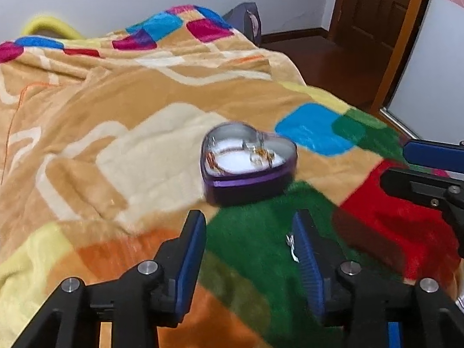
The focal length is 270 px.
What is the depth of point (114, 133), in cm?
31.1
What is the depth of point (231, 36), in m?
0.70
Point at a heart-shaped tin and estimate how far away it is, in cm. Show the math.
Location: (231, 161)
Edge pixels: (200, 165), (296, 159)
Span in the image = √((296 − 200)² + (165 − 159)²) = 96 px
Real span ≈ 9.3 cm
Depth = focal length × real span ÷ span in the image = 270 × 9.3 ÷ 96 = 26.2 cm
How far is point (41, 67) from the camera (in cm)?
43.7
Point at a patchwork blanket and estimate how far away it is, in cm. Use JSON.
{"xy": [84, 141], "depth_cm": 29.6}
